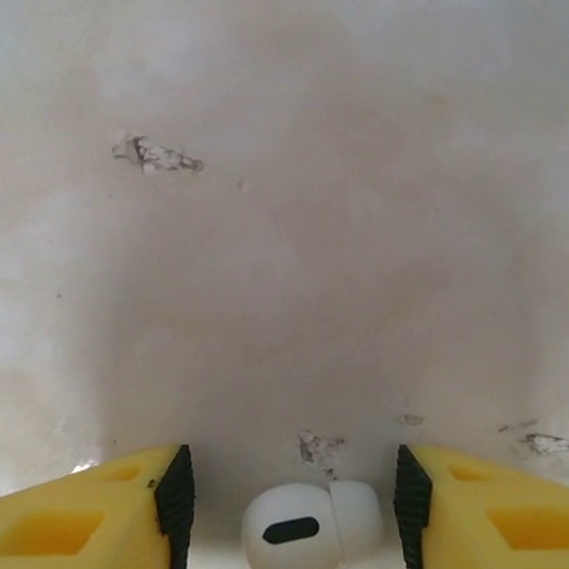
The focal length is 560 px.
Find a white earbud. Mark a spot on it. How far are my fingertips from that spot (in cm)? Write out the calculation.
Where the fingertips would meet: at (297, 472), depth ≈ 9.3 cm
White earbud: at (303, 531), depth ≈ 8.8 cm
Ahead = object depth − fingertip depth = 8.8 − 9.3 = -0.5 cm
Right of the fingertips ≈ 0.1 cm
Down from the fingertips ≈ 0.7 cm
Total distance = √(ahead² + right² + down²) = √((-0.5)² + 0.1² + 0.7²) = 0.9 cm
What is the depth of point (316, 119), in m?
0.08
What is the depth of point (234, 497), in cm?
9.5
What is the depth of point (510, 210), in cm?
8.5
